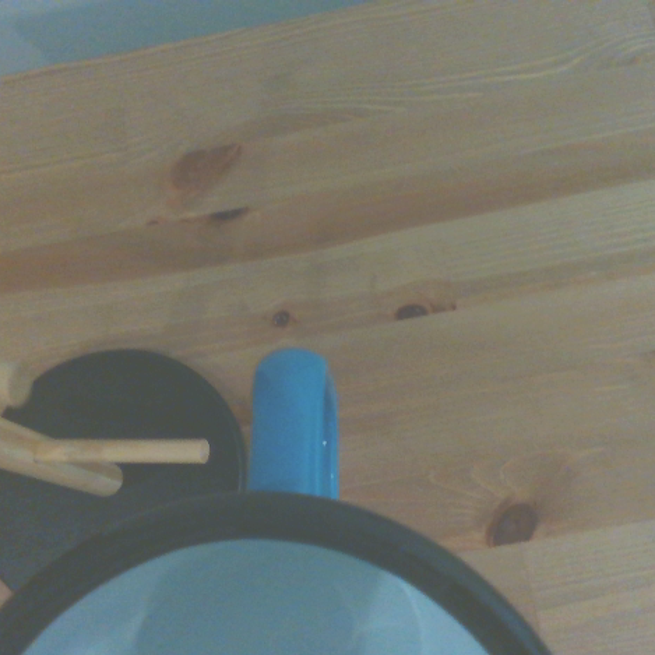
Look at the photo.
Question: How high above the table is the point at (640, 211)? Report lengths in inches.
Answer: 0.0 inches.

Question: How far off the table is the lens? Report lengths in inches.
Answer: 19.2 inches.

